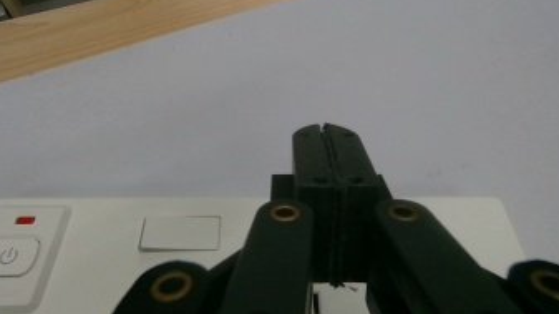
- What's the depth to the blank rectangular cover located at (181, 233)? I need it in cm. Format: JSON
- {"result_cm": 13.8}
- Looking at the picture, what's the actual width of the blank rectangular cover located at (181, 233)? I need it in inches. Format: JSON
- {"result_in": 0.5}
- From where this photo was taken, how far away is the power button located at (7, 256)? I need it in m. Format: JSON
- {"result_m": 0.127}
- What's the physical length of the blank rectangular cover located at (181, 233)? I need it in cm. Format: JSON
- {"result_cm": 2.9}
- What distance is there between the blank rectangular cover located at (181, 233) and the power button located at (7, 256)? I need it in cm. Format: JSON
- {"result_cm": 6.0}
